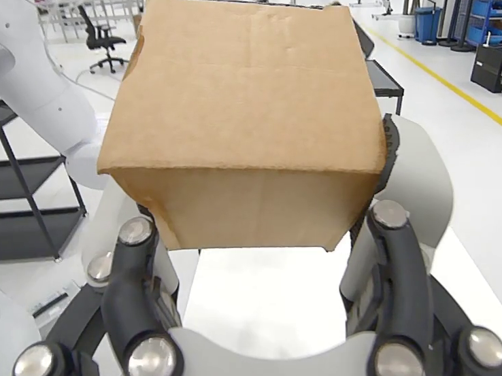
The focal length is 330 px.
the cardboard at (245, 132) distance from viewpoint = 92 millimetres
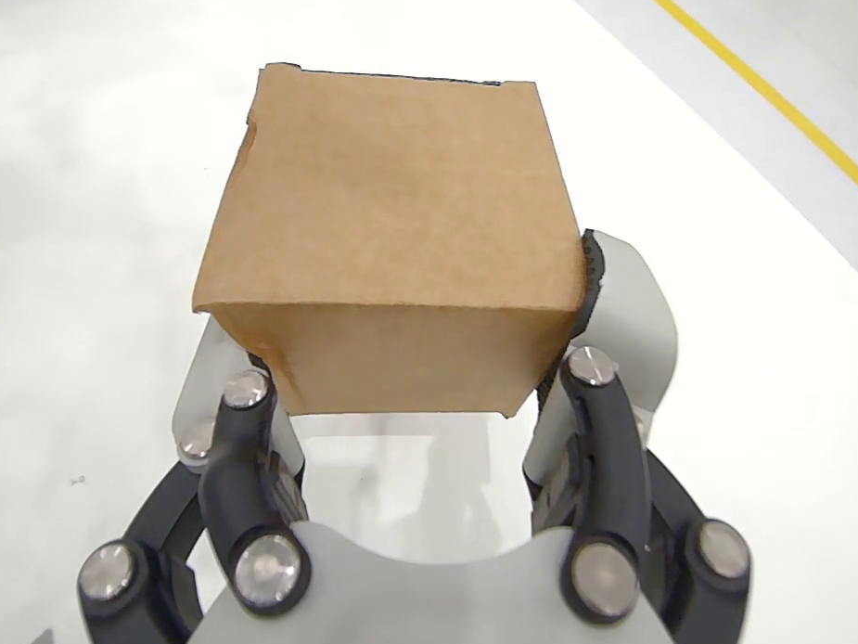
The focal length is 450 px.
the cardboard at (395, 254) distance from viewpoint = 95 millimetres
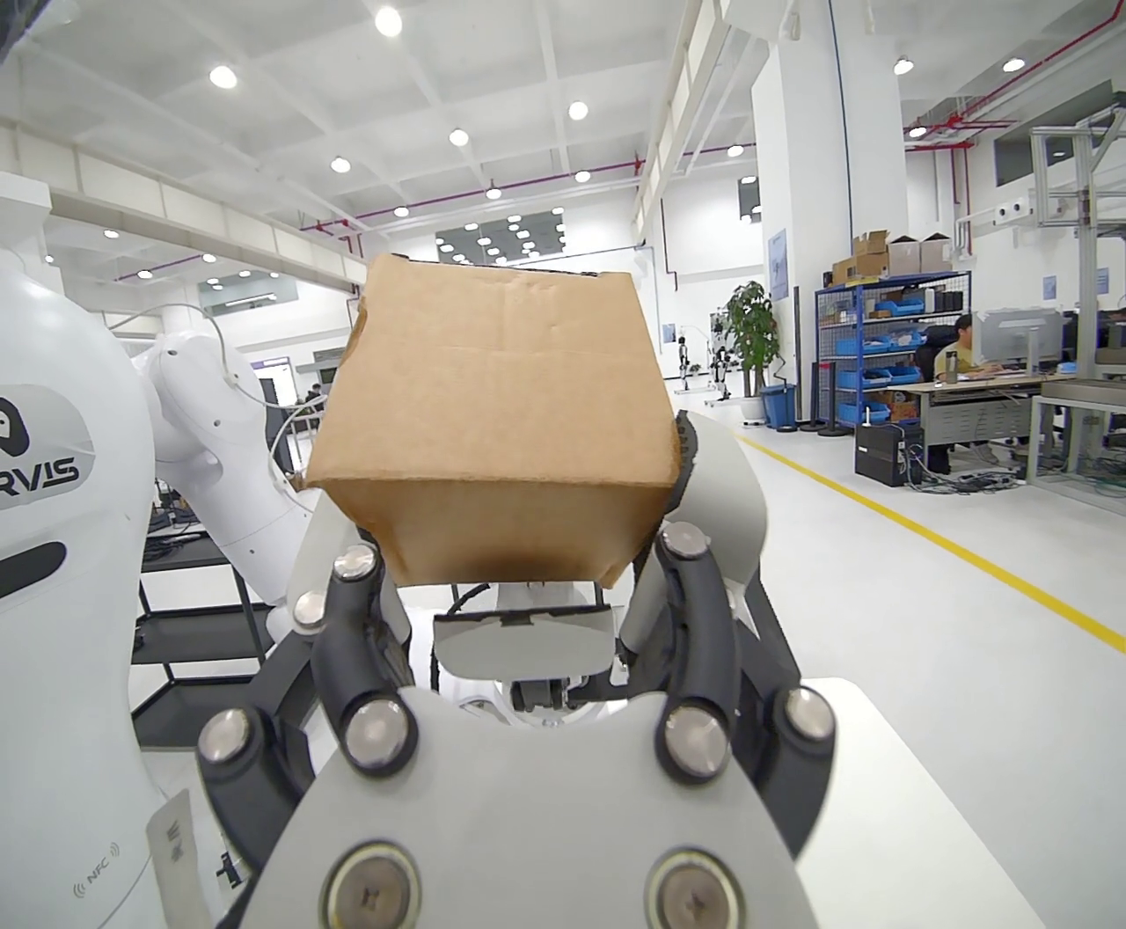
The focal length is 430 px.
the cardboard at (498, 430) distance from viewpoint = 93 millimetres
